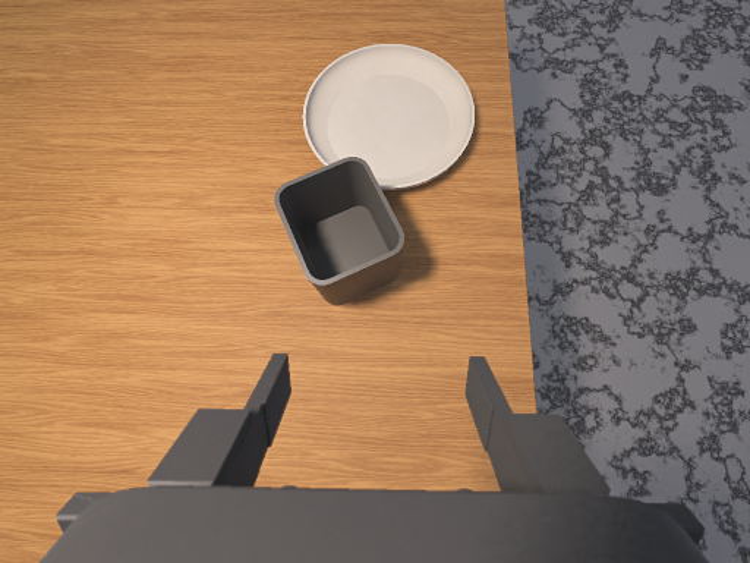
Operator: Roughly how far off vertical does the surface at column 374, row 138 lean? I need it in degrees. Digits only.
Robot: 90
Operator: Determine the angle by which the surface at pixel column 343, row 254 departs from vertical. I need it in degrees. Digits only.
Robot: 90
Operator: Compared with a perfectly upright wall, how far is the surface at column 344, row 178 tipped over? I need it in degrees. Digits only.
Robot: 0
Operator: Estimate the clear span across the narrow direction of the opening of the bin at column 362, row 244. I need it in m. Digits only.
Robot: 0.109
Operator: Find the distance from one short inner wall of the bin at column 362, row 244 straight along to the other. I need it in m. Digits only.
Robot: 0.125
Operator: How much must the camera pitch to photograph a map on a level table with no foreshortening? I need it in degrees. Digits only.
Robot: 15
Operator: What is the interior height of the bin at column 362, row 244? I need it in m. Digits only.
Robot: 0.114
